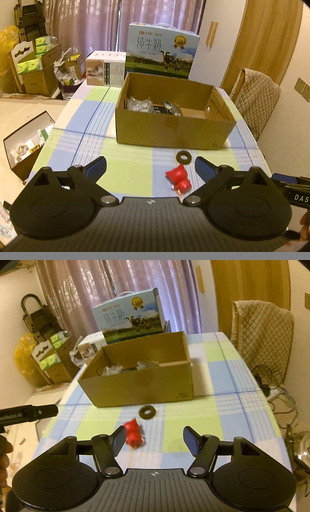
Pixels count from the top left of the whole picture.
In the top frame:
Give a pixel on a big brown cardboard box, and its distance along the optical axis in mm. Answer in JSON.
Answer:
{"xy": [174, 124], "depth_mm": 361}

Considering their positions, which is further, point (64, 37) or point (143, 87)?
point (64, 37)

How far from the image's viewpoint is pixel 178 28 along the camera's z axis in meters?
1.252

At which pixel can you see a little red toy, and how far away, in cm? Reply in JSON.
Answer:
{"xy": [180, 181], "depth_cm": 32.2}

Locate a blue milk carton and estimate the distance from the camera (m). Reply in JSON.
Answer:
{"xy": [162, 48], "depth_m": 0.504}

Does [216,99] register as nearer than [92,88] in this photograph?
Yes

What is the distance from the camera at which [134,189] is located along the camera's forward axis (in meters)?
0.322

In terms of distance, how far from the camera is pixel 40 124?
667 mm

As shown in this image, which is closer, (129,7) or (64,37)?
(129,7)

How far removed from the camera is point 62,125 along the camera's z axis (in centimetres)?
42.9

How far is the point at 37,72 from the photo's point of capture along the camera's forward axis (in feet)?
2.709

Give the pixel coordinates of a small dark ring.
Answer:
(183,156)

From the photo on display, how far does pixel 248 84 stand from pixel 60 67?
1.369 meters

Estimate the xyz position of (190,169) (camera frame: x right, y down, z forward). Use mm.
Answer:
(113, 132, 386)

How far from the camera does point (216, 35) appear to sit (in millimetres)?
857

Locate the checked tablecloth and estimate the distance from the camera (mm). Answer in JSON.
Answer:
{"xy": [93, 120], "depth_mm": 472}

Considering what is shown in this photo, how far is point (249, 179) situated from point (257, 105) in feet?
3.253

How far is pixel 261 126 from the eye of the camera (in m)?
0.879

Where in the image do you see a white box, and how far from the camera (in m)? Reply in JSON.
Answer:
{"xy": [105, 69], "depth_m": 0.573}

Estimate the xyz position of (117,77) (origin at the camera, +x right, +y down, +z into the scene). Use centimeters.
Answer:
(-14.8, -20.2, 60.3)

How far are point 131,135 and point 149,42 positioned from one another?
0.355 m

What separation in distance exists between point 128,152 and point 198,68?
3.722ft

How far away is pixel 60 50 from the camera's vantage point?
105.0cm
